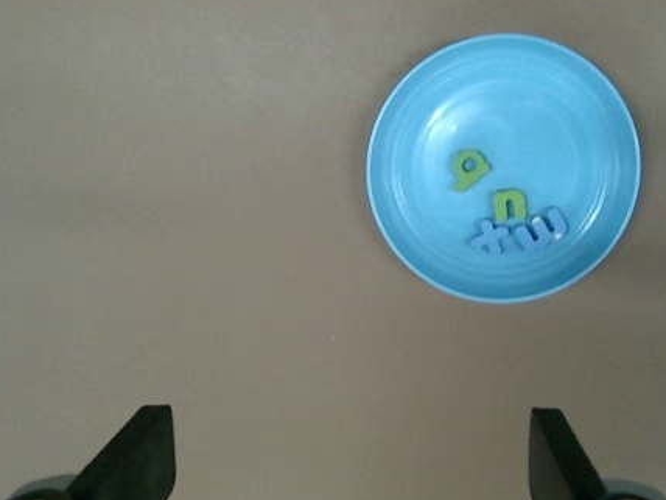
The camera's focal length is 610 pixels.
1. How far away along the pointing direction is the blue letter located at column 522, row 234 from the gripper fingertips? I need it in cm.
About 30.5 cm
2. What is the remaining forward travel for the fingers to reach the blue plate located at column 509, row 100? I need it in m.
About 0.298 m
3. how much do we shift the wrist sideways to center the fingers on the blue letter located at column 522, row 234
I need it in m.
0.112 m right
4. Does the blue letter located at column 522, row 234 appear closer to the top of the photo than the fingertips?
Yes
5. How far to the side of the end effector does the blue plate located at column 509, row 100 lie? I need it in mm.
100 mm right
